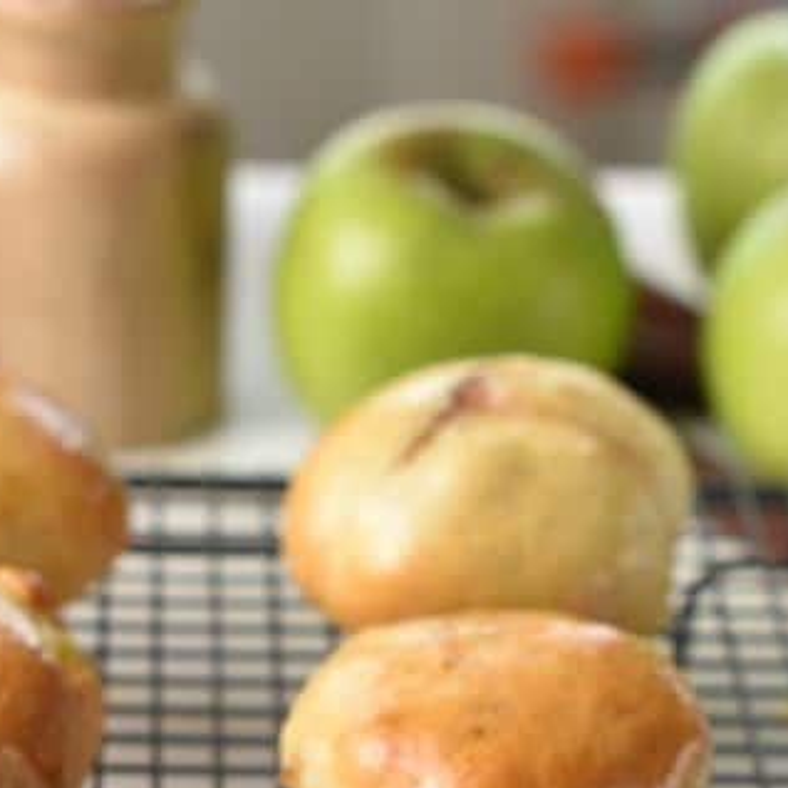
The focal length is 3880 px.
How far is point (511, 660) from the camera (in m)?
0.663
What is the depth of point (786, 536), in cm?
82.8
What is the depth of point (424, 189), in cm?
87.1
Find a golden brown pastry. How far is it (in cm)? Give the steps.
Location: (494, 757)
Edge pixels: (281, 757), (707, 752)
Apparent size = √((707 − 281)² + (757 − 752)²) = 426 px
Physical size ≈ 7.2 cm
Distance from the camera = focal length × physical size / apparent size = 3880 × 7.2 / 426 = 65.6 cm
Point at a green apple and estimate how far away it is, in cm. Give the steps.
Location: (444, 253)
Edge pixels: (276, 283), (608, 221)
Apparent size = √((608 − 276)² + (283 − 221)²) = 338 px
Physical size ≈ 7.6 cm
Distance from the camera = focal length × physical size / apparent size = 3880 × 7.6 / 338 = 87.2 cm
